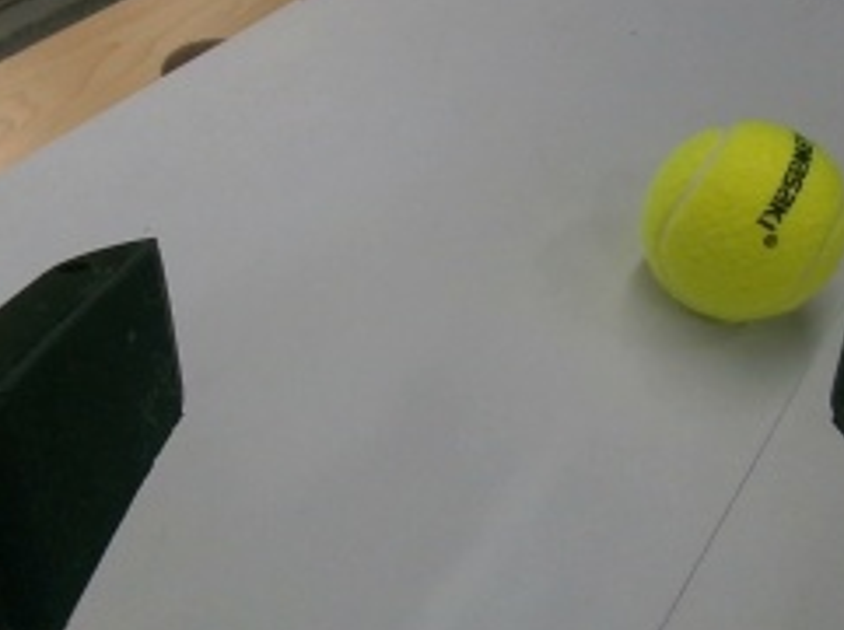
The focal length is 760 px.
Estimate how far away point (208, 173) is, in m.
0.308
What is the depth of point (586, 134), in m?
0.336
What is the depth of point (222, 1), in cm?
42.6
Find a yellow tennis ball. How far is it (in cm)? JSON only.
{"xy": [747, 222], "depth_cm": 22.9}
